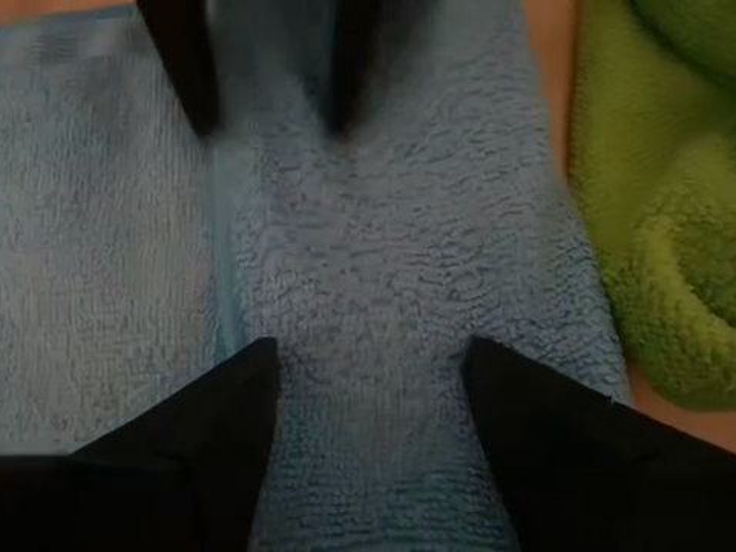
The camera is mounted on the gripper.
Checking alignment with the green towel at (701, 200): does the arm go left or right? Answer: Measured against the claw, the green towel at (701, 200) lies right.
